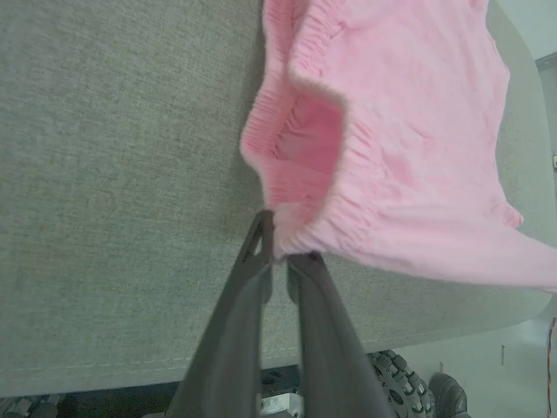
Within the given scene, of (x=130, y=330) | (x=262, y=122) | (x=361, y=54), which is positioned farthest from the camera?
(x=361, y=54)

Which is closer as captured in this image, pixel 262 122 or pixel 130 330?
pixel 130 330

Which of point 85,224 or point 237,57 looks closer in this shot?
point 85,224

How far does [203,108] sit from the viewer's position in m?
0.134

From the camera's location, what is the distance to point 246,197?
0.487 feet

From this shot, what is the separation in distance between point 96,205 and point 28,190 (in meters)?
0.022

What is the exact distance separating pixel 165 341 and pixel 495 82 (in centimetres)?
39.7

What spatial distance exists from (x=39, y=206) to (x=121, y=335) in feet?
0.200

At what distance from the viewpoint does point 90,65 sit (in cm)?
10.6

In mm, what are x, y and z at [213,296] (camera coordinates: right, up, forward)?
(-31, -42, 137)

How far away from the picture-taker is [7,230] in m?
0.097

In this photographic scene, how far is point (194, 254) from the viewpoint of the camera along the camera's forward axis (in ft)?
0.434

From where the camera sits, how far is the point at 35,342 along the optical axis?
0.103 metres

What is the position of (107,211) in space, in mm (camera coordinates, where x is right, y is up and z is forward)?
(-69, -1, 112)

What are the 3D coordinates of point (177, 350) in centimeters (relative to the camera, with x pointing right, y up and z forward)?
(-4.7, -6.6, 13.3)

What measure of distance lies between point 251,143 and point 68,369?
124mm

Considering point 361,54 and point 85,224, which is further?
point 361,54

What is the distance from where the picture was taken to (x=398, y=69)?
0.202 metres

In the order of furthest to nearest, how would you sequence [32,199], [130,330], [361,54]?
1. [361,54]
2. [130,330]
3. [32,199]

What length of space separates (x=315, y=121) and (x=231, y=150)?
0.146 ft

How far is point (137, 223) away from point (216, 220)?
3.5 centimetres

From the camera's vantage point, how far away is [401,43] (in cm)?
20.5

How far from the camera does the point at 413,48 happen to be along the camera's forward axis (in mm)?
214
